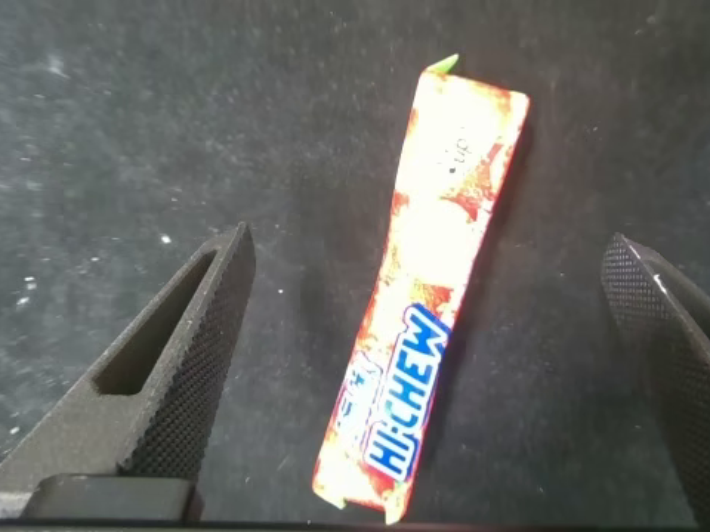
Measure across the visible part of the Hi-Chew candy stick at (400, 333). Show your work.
Physical span: about 12.4 cm
Edges: (350, 500), (477, 81)
Apparent span = sqrt((477 - 350)^2 + (500 - 81)^2) = 438 px
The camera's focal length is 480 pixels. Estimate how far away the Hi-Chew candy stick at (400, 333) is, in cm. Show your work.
Distance from the camera = focal length * physical span / apparent span = 480 * 12.4 / 438 = 13.6 cm
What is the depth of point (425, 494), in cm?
16.1
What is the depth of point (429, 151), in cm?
12.6
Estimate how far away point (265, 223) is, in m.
0.147
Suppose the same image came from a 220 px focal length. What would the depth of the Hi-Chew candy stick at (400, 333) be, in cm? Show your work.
Distance from the camera = focal length * physical span / apparent span = 220 * 12.4 / 438 = 6.2 cm
